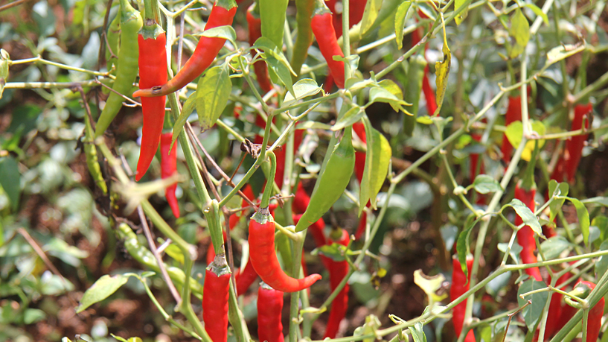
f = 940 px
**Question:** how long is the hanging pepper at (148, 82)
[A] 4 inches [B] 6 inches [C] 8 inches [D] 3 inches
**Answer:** A

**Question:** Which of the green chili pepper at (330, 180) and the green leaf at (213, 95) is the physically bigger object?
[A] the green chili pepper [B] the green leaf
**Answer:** A

